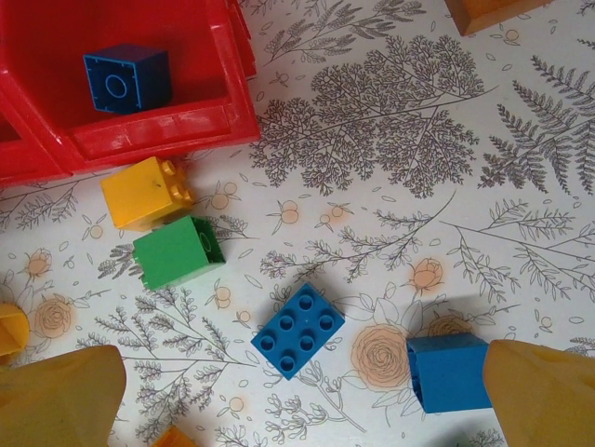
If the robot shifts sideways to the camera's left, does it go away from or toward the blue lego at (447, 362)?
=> away from
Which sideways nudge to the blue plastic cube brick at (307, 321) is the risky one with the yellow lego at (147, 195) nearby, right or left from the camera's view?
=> left
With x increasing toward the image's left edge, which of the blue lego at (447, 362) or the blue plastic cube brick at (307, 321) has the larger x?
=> the blue plastic cube brick
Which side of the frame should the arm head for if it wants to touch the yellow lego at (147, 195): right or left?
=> left
